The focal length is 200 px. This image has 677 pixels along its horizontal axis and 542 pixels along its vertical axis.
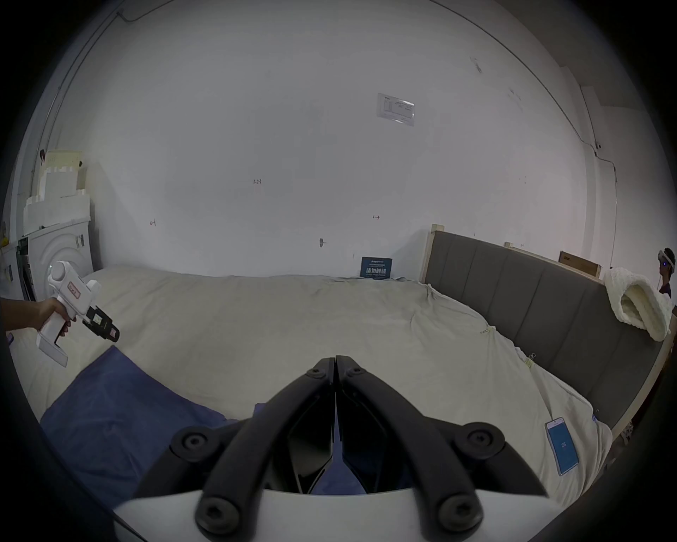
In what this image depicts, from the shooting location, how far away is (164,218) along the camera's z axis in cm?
78.1

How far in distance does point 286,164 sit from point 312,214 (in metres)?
0.275

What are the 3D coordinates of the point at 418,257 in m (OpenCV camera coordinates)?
(0.463, -0.080, 1.110)

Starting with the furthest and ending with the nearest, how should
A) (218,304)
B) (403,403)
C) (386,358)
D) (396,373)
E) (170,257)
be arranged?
(170,257) → (218,304) → (386,358) → (396,373) → (403,403)

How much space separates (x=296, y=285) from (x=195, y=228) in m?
0.612

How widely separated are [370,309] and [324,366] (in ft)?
2.000

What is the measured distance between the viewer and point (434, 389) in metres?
0.349

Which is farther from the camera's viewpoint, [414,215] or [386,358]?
[414,215]

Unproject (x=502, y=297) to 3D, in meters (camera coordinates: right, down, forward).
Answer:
(0.549, 0.088, 0.524)

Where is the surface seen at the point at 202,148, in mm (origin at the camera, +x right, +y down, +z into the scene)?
(-681, -611, 723)

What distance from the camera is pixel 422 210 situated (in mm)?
1029

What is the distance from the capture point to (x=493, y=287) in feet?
1.870

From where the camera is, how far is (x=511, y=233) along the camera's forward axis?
1.206m

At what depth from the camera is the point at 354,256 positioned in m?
1.038

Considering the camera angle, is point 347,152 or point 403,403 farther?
point 347,152

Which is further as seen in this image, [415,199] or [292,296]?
[415,199]

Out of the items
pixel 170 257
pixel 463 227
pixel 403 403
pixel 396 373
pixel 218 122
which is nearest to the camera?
pixel 403 403

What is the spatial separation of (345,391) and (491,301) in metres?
0.730

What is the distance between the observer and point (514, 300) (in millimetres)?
473

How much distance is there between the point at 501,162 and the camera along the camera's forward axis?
1.007 meters

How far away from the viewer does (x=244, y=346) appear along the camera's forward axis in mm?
435

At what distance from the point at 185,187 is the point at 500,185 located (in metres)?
1.990

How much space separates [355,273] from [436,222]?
0.571 metres
